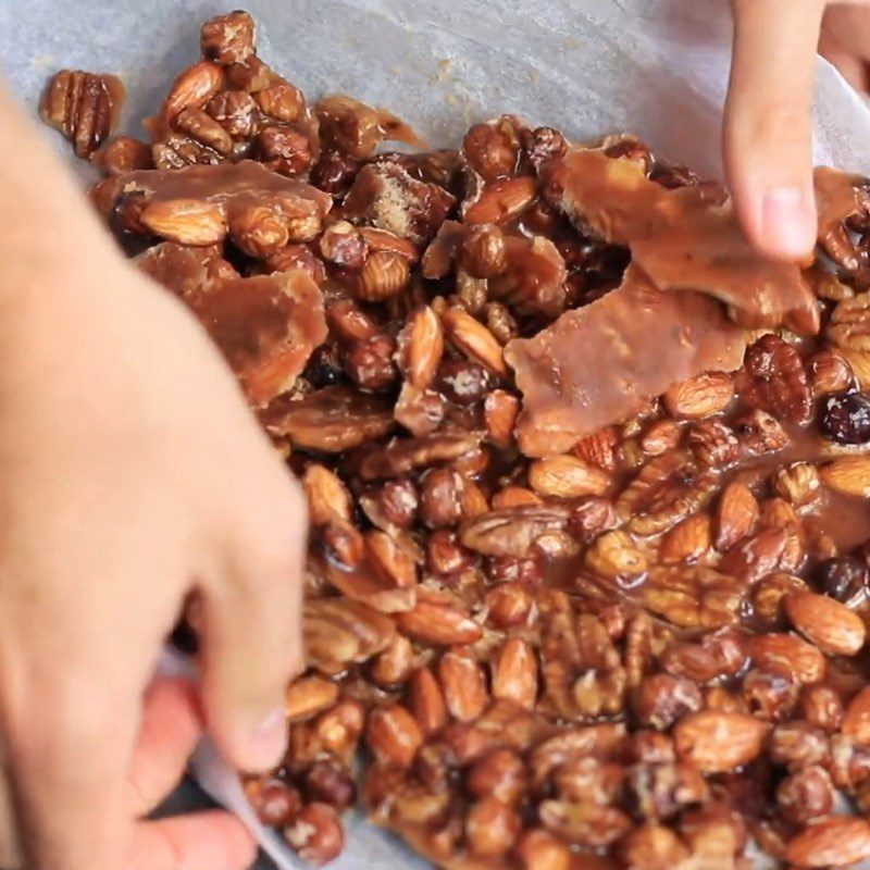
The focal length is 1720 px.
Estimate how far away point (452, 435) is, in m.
0.426
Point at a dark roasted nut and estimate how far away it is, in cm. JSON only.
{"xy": [775, 380], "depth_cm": 45.4}
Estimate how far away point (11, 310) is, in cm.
31.0
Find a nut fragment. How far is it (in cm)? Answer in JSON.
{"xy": [83, 108], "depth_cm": 49.2}
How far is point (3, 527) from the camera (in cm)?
30.6
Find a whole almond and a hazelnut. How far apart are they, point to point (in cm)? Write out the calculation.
Whole almond: pixel (719, 740), depth ≈ 39.0 cm
Hazelnut: pixel (273, 800), depth ≈ 38.5 cm
Offset across the image ≈ 10.2 cm
Depth offset = 39.0 − 38.5 = 0.5 cm
Total distance = √(offset across the image² + depth offset²) = √(10.2² + 0.5²) = 10.2 cm
